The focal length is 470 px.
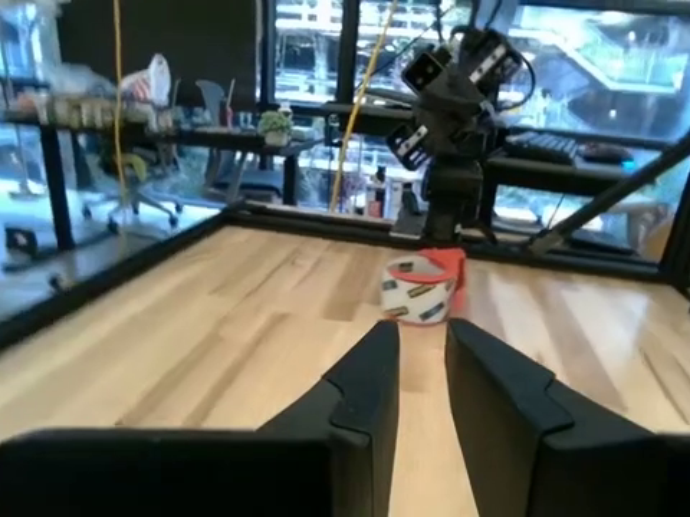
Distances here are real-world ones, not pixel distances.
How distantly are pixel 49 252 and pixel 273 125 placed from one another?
6.064 feet

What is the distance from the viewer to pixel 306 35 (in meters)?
3.354

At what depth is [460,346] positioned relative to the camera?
0.290ft

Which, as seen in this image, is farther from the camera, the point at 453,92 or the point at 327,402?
the point at 453,92

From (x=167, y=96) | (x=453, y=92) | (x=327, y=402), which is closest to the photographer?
(x=327, y=402)

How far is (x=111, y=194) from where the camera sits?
3637 mm

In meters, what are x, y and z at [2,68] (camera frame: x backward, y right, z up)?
(-3.944, -2.788, 1.551)

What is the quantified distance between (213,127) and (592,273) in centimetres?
191.1

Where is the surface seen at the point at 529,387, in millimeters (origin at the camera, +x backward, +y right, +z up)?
(-69, 28, -20)

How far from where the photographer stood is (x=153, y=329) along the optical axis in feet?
1.545

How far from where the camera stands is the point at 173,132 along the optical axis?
2216mm

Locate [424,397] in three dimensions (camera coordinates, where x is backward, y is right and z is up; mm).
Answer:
(-393, 68, -119)

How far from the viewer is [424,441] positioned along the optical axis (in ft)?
1.120

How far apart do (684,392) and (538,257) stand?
335mm

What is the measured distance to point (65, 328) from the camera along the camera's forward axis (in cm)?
46.3

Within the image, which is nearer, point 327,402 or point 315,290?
point 327,402

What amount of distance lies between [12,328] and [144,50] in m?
3.588

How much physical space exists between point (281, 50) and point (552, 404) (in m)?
3.733

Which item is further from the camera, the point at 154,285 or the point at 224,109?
the point at 224,109

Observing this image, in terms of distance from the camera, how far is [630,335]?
1.720 feet

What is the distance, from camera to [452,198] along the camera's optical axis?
2.354 feet

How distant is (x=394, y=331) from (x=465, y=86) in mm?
492

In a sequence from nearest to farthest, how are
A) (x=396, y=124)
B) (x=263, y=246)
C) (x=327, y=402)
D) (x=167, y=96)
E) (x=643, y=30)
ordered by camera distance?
(x=327, y=402) < (x=263, y=246) < (x=396, y=124) < (x=643, y=30) < (x=167, y=96)
